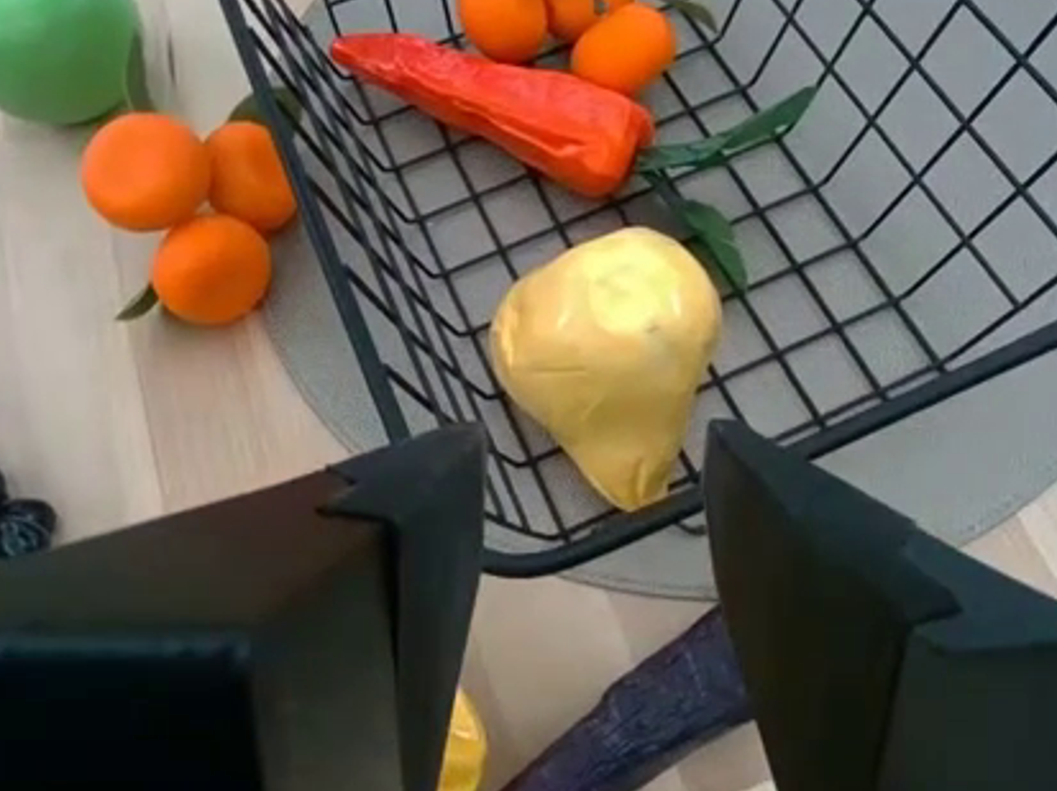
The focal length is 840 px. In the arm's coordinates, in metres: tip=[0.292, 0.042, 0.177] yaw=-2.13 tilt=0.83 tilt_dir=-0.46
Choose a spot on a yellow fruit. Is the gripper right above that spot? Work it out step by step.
Yellow fruit: at (612, 362)
Spot straight below the gripper: (578, 565)
Offset right in the image: about 0.011 m
Offset up in the image: about 0.068 m
Image right, in the arm's axes = (cos(yaw), sin(yaw)) = (cos(-2.13), sin(-2.13)) = (-0.531, -0.848)
Image up, in the arm's axes = (-sin(yaw), cos(yaw)) = (0.848, -0.531)
Move = offset right * image right + offset up * image up = 0.011 * (-0.531, -0.848) + 0.068 * (0.848, -0.531) = (0.052, -0.045) m
Target = tip + move = (0.292, 0.042) + (0.052, -0.045) = (0.344, -0.003) m
Distance to move = sqrt(0.052^2 + (-0.045)^2) = 0.069 m
Lined up (within 0.02 m)? 0.069 >= 0.02, so no
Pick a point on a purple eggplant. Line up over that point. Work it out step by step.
Purple eggplant: at (651, 705)
Spot straight below the gripper: (578, 565)
Offset right in the image: about 0.019 m
Offset up in the image: about -0.020 m
Image right, in the arm's axes = (cos(yaw), sin(yaw)) = (cos(-2.13), sin(-2.13)) = (-0.531, -0.848)
Image up, in the arm's axes = (-sin(yaw), cos(yaw)) = (0.848, -0.531)
Move = offset right * image right + offset up * image up = 0.019 * (-0.531, -0.848) + (-0.020) * (0.848, -0.531) = (-0.027, -0.005) m
Target = tip + move = (0.292, 0.042) + (-0.027, -0.005) = (0.265, 0.037) m
Distance to move = sqrt((-0.027)^2 + (-0.005)^2) = 0.027 m
Lined up already (within 0.02 m)? 0.027 >= 0.02, so no
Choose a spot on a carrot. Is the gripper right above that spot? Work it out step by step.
Carrot: at (495, 98)
Spot straight below the gripper: (578, 565)
Offset right in the image: about -0.026 m
Offset up in the image: about 0.200 m
Image right, in the arm's axes = (cos(yaw), sin(yaw)) = (cos(-2.13), sin(-2.13)) = (-0.531, -0.848)
Image up, in the arm's axes = (-sin(yaw), cos(yaw)) = (0.848, -0.531)
Move = offset right * image right + offset up * image up = -0.026 * (-0.531, -0.848) + 0.200 * (0.848, -0.531) = (0.183, -0.084) m
Target = tip + move = (0.292, 0.042) + (0.183, -0.084) = (0.475, -0.042) m
Distance to move = sqrt(0.183^2 + (-0.084)^2) = 0.201 m
Lined up (within 0.02 m)? 0.201 >= 0.02, so no
